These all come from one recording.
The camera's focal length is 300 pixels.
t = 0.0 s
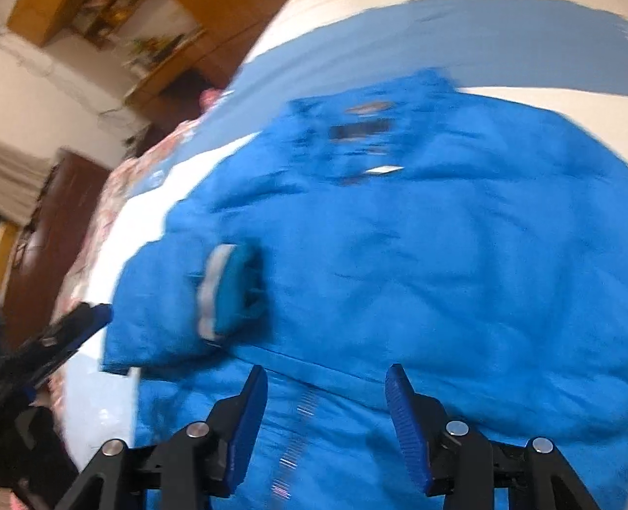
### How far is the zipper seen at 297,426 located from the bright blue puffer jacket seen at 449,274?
5.3 inches.

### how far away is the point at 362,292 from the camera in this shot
7.1 inches.

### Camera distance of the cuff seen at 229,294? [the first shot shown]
8.3 inches.

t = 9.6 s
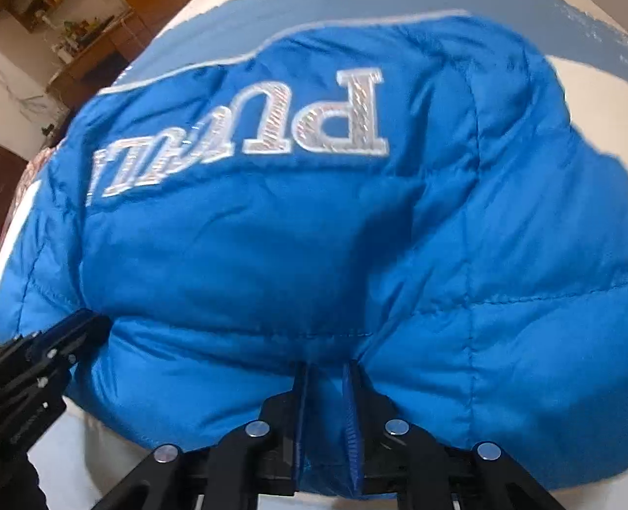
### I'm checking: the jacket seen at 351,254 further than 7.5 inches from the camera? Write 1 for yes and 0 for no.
0

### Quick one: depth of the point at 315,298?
4.7 inches.

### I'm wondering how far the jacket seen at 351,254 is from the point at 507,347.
2.9 inches.

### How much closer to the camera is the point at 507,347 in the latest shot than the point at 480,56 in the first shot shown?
6.0 inches.

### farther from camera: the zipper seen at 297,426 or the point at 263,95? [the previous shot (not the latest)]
The point at 263,95.

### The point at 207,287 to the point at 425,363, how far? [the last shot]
3.8 inches.

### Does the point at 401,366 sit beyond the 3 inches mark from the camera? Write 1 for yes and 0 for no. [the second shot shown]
1

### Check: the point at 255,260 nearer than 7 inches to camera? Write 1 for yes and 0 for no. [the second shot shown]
1

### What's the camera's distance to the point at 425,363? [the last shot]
4.1 inches.

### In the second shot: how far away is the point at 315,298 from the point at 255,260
1.2 inches.

